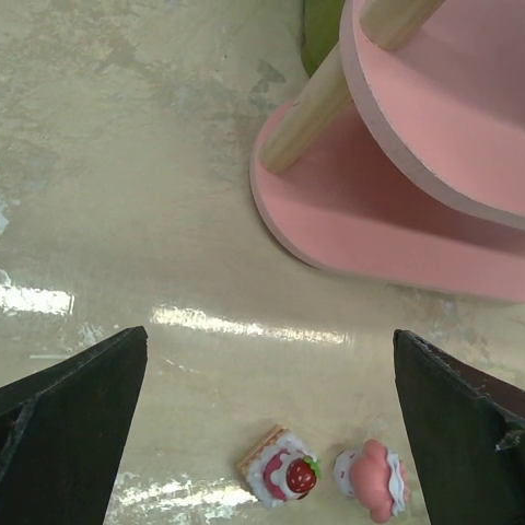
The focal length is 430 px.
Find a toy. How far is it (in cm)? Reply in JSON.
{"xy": [370, 475], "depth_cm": 32.4}
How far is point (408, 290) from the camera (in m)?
0.439
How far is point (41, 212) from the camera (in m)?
0.317
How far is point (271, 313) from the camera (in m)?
0.373
